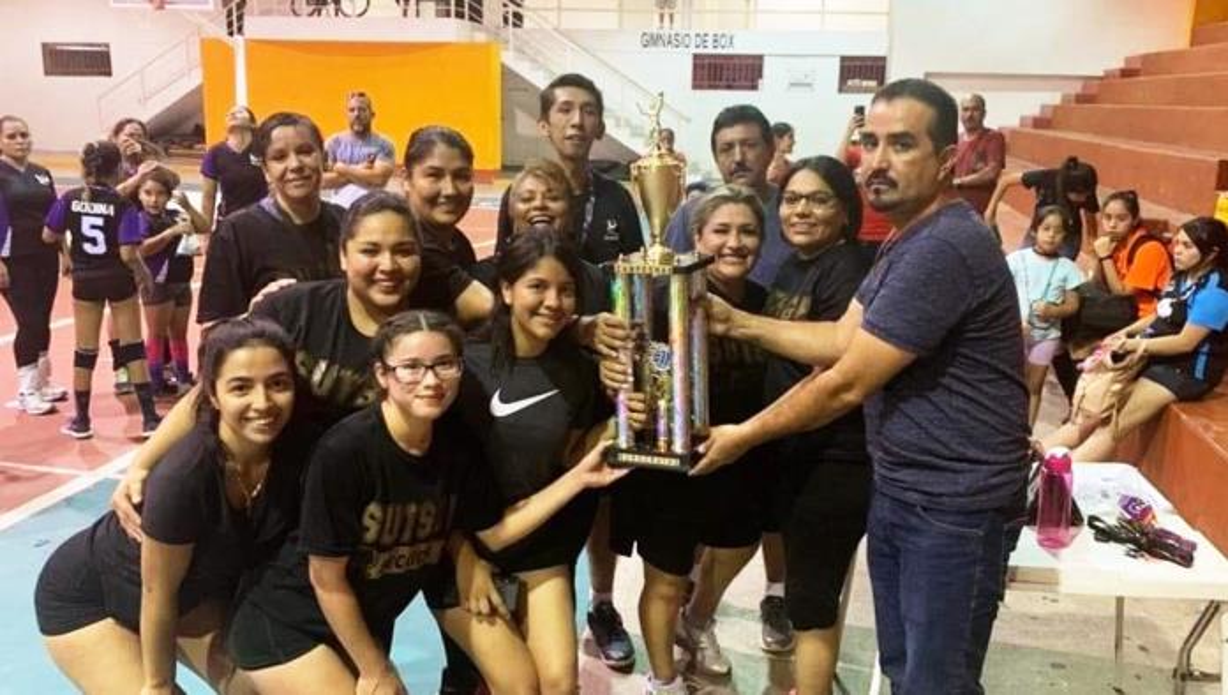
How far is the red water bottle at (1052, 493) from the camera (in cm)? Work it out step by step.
Edges: (1054, 448), (1054, 552)
Physical span ~ 29.4 cm
Apparent span = 552 - 448 = 104 px
Focal length ~ 1010 px
Distance from the camera = focal length * physical span / apparent span = 1010 * 29.4 / 104 = 285.5 cm
